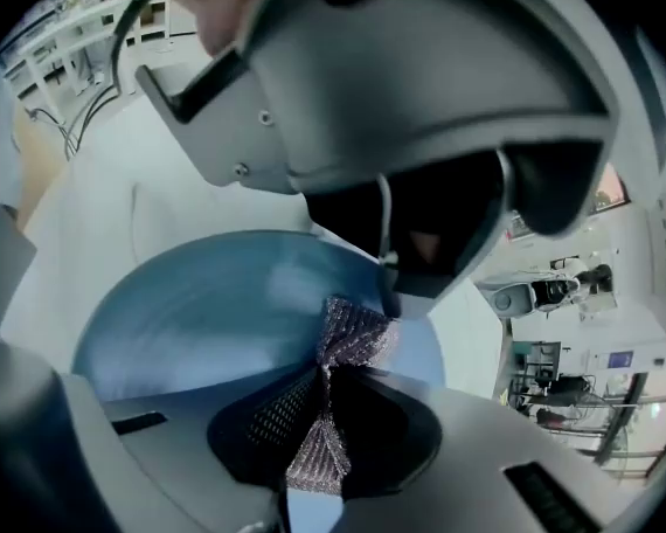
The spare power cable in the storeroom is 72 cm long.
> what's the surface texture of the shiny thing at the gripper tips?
ribbed, sparkly mesh
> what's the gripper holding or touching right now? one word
scrubber
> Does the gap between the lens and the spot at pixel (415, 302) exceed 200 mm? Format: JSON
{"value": false}
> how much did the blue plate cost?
Can't tell the price of the plate from a photo.
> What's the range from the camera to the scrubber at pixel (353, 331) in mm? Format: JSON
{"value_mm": 99}
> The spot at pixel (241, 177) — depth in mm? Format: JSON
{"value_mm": 67}
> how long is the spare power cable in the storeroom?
The spare power cable is 72 cm long.
